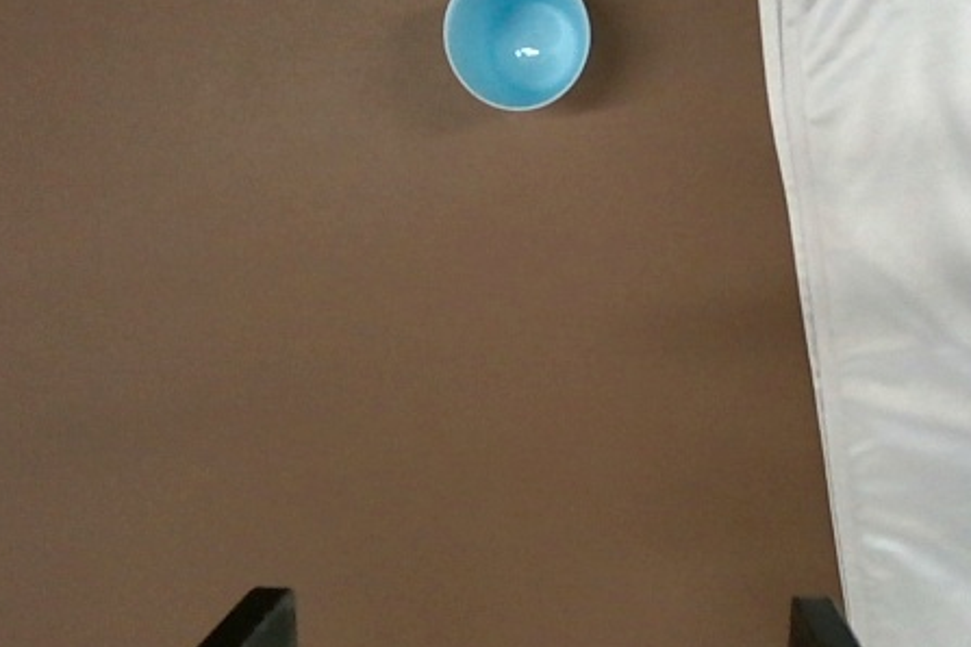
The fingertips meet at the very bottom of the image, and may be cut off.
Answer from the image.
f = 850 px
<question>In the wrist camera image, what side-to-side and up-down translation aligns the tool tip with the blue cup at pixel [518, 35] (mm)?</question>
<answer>left: 39, up: 202</answer>
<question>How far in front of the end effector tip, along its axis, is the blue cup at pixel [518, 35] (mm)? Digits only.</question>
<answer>366</answer>
